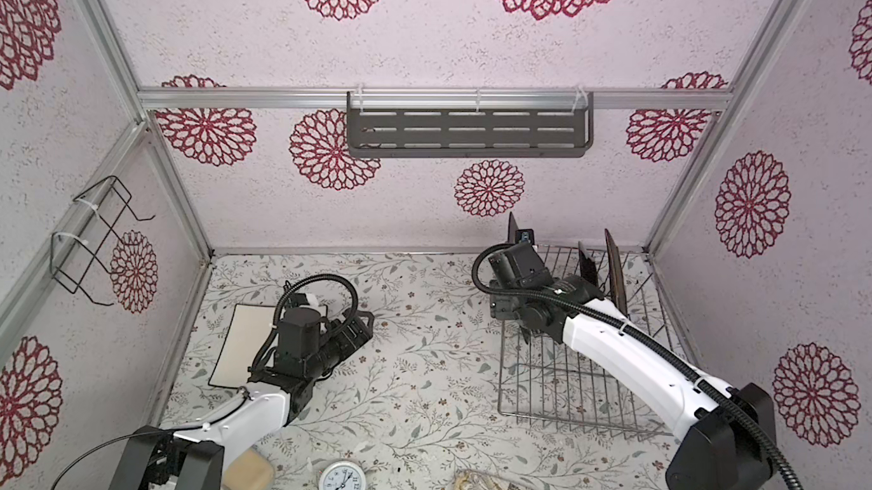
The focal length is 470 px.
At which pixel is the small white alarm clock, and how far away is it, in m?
(342, 487), 0.819 m
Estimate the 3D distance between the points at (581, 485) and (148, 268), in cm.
98.2
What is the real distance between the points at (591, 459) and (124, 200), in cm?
99.0
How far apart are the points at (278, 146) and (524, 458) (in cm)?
82.7
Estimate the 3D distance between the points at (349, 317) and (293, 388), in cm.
19.9
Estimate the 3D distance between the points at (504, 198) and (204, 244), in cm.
78.0
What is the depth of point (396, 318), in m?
1.10
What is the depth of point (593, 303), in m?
0.58
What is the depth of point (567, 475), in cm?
88.0
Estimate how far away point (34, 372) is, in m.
0.71
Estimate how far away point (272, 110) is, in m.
0.98
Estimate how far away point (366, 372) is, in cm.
100.7
